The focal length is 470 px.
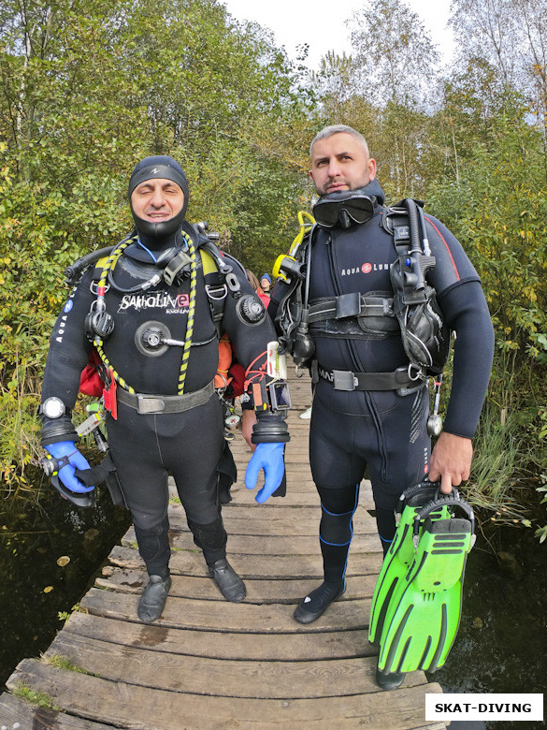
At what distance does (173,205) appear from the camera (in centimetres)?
199

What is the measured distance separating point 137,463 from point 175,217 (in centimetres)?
111

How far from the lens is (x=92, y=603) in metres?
2.57

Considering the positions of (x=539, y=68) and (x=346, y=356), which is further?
(x=539, y=68)

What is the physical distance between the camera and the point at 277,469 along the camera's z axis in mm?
2025

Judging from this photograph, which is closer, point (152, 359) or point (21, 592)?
point (152, 359)

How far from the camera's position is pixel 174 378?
201 cm

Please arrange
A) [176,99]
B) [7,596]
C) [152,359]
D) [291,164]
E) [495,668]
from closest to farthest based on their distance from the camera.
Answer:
[152,359], [495,668], [7,596], [176,99], [291,164]

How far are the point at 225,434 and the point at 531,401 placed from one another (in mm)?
3860

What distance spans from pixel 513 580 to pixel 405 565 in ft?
7.68

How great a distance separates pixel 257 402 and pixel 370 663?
1336 mm

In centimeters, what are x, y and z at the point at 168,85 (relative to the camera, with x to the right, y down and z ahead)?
(-206, -549, 912)

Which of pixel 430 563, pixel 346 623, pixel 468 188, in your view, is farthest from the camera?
pixel 468 188

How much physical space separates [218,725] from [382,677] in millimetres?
724

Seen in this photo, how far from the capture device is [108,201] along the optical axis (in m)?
5.22

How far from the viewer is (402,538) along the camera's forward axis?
1.79m

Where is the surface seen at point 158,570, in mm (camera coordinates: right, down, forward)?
(-619, 1103, 2514)

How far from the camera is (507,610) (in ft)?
10.8

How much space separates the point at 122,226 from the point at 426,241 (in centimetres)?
439

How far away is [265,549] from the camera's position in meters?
3.02

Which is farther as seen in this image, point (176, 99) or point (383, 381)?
point (176, 99)

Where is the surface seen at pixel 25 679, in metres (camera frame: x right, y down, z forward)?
(-1.11, 1.40, 2.10)

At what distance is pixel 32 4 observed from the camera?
17.9 ft
